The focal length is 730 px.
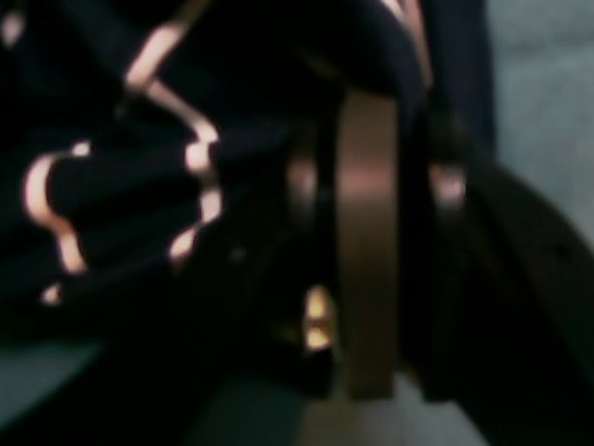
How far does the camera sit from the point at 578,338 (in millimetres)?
64

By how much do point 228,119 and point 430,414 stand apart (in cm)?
7.7

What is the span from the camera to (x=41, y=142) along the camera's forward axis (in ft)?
0.45

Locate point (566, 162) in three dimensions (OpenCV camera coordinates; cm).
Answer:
(5.7, -1.3, 14.6)

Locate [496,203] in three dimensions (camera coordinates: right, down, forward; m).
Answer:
(0.024, -0.002, 0.086)

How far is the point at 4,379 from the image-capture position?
170mm

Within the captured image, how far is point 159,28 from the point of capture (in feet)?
0.41

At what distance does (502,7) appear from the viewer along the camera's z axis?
147mm

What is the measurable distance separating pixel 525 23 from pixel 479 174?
0.226ft

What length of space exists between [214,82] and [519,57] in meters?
0.07

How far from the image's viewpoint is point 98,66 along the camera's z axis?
12.8cm

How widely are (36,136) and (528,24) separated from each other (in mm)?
99

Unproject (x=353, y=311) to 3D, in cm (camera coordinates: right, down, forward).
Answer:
(0.8, 1.2, 9.6)

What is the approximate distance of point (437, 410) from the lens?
6.12 inches

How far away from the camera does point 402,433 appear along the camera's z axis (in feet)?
0.52

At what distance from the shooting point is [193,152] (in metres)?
0.13
